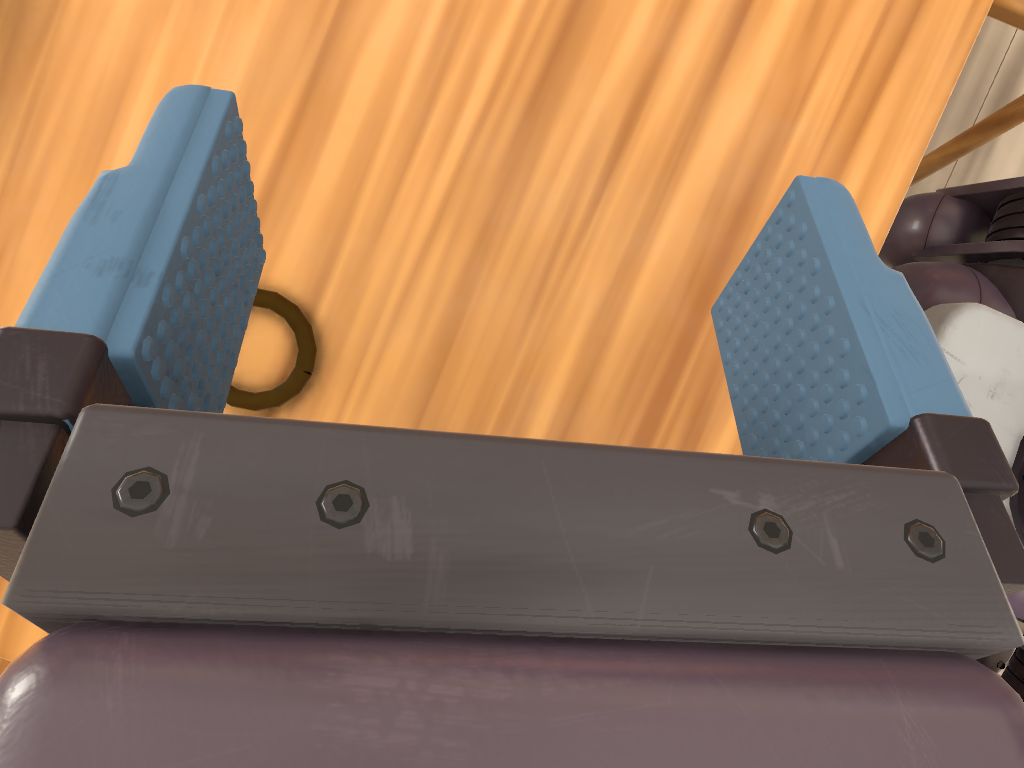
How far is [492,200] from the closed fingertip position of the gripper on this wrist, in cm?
26.8

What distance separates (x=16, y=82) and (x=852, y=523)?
0.465m

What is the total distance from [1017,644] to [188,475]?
8.2 cm

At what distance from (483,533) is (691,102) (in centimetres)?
38.1

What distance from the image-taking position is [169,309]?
0.086 m

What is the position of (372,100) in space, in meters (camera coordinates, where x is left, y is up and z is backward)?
(0.079, 0.160, -0.378)

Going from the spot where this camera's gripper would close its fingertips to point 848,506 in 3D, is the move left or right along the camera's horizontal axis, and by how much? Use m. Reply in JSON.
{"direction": "right", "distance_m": 0.036}

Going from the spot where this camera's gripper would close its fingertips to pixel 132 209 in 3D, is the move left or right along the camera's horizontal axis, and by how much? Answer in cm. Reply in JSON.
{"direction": "left", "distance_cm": 4.9}

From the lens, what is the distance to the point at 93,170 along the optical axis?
14.75 inches

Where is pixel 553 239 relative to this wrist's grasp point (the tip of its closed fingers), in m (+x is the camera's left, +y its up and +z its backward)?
(-0.024, 0.052, -0.261)

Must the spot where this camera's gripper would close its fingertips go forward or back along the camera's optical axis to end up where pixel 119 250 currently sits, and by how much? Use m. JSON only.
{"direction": "back", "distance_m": 0.045}

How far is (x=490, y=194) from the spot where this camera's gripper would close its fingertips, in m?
0.269

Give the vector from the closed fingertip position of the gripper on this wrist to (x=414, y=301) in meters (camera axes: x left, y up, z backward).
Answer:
(0.057, 0.016, -0.261)

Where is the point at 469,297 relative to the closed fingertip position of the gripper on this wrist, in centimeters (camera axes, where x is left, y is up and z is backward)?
(2.5, 1.9, -26.2)

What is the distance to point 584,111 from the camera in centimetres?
38.3

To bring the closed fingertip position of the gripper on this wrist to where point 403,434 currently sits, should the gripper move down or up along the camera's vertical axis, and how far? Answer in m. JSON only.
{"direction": "down", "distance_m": 0.037}

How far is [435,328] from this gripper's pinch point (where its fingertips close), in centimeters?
26.6

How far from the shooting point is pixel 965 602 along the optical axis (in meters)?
0.069

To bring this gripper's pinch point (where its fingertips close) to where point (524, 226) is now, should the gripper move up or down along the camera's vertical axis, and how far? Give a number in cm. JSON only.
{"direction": "up", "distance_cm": 5.9}

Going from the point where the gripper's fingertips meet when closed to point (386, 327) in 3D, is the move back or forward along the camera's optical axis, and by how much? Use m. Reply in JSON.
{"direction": "forward", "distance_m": 0.261}
